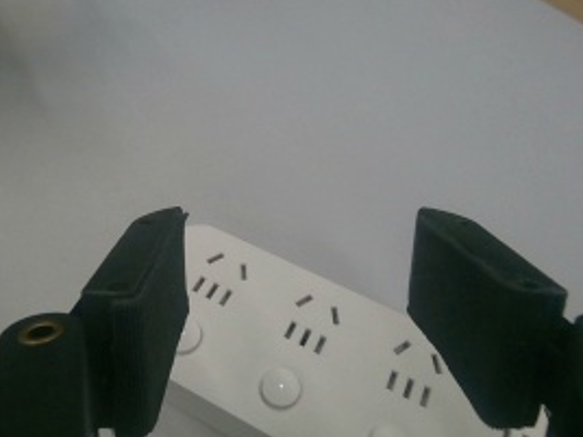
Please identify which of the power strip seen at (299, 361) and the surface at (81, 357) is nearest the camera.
the surface at (81, 357)
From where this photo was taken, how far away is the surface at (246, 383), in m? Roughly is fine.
0.17 meters
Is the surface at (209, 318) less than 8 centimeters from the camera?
no
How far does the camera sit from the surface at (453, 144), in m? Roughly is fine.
0.32 meters
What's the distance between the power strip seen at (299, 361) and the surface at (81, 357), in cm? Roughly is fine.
13 centimeters
